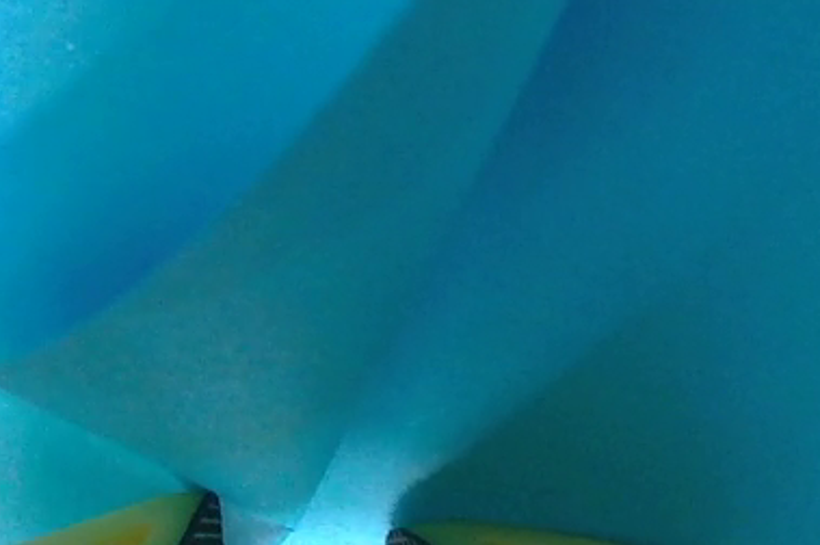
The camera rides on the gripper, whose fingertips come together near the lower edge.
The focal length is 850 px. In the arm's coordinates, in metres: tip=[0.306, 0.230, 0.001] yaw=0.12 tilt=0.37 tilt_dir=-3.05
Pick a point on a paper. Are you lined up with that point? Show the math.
Paper: pixel (377, 18)
Where the gripper would land: (327, 535)
Gap right in the picture ≈ 0.006 m
Gap up in the picture ≈ 0.058 m
Picture right, in the arm's axes = (cos(yaw), sin(yaw)) = (cos(0.12), sin(0.12)) = (0.993, 0.120)
Picture up, in the arm's axes = (-sin(yaw), cos(yaw)) = (-0.120, 0.993)
Move = gap right × picture right + gap up × picture up = 0.006 × (0.993, 0.120) + 0.058 × (-0.120, 0.993) = (-0.001, 0.058) m
New position = tip + move = (0.306, 0.230) + (-0.001, 0.058) = (0.305, 0.288) m
Distance to move = √((-0.001)² + 0.058²) = 0.058 m
Lined up (within 0.02 m)? 0.058 ≥ 0.02, so no
